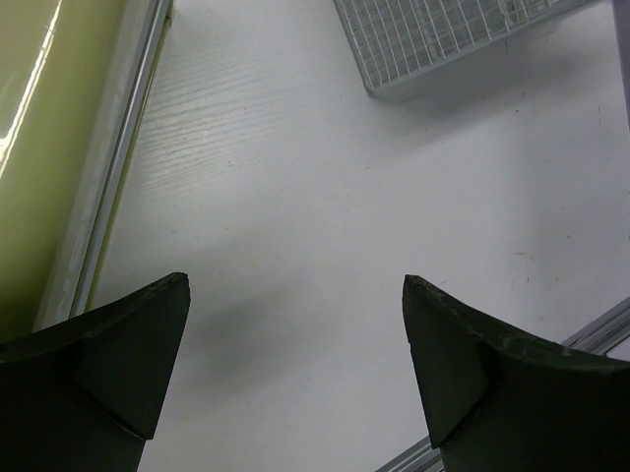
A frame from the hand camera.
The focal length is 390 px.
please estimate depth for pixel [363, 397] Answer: It's 38.4 cm away.
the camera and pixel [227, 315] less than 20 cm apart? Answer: Nope.
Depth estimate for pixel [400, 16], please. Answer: It's 28.6 cm away.
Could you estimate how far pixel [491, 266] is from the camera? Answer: I'd say 43.3 cm.
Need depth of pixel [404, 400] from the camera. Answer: It's about 40.3 cm away.
